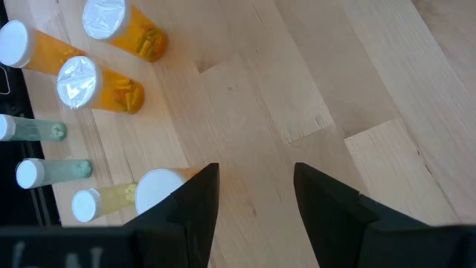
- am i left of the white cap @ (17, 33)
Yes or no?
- no
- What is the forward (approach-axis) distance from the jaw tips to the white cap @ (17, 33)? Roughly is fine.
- 0.15 m
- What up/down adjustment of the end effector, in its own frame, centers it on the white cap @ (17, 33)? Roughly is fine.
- 0.07 m up
